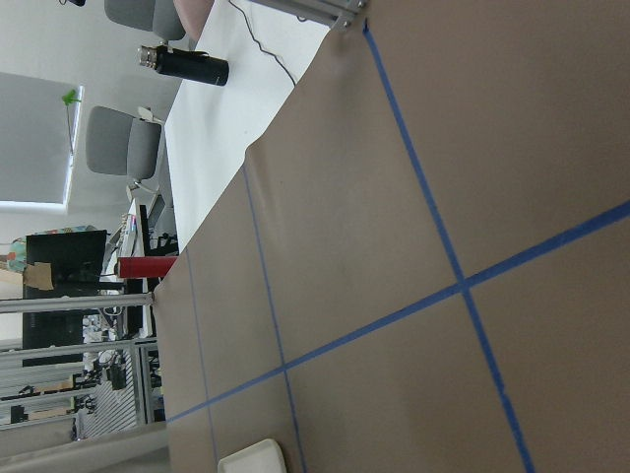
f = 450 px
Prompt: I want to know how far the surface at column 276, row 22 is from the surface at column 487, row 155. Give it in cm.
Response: 75 centimetres.

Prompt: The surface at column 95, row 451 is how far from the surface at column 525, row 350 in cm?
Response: 178 centimetres.

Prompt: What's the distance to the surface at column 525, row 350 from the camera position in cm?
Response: 39 centimetres.

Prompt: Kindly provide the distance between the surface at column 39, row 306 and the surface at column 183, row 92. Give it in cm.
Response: 82 centimetres.

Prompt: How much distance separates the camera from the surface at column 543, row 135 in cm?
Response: 38 centimetres.

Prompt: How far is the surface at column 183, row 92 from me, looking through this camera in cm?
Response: 158 centimetres.

